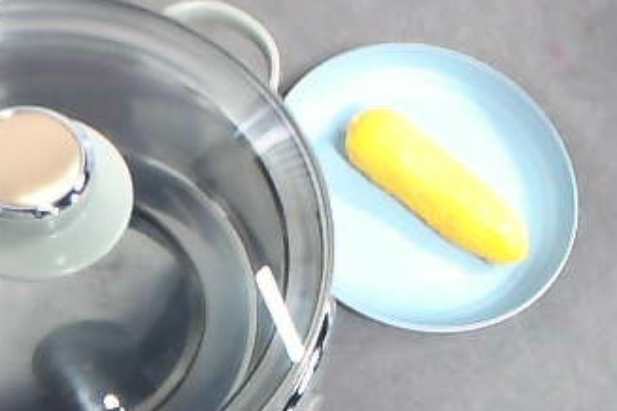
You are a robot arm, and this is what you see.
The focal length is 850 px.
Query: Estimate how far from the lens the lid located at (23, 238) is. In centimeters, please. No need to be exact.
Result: 32cm.
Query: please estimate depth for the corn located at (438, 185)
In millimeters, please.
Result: 514mm.
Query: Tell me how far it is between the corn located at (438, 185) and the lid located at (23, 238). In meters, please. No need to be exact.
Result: 0.27m.
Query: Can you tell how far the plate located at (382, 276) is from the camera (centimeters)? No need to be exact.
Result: 52cm.
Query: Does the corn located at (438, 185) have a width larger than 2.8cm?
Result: Yes.
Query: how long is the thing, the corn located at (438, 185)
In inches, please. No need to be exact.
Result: 5in.
